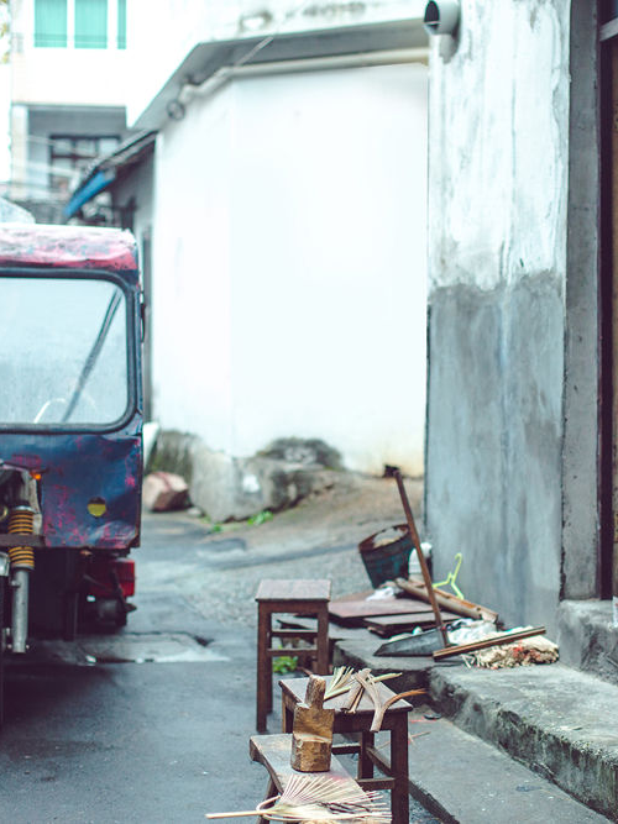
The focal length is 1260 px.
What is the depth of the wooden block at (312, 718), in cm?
394.1
